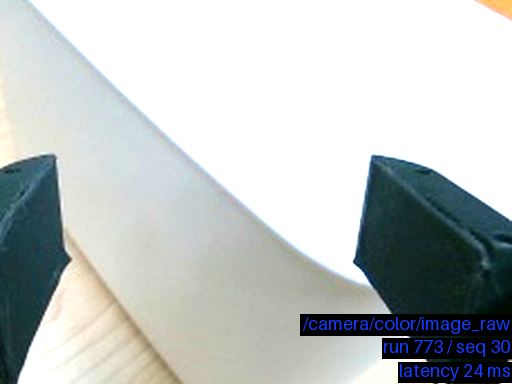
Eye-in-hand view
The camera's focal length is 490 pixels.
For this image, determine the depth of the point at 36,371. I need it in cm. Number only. 22.0
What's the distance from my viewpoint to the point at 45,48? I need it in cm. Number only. 18.6
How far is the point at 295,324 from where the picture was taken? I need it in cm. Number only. 13.8
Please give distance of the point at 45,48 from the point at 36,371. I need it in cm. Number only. 15.0
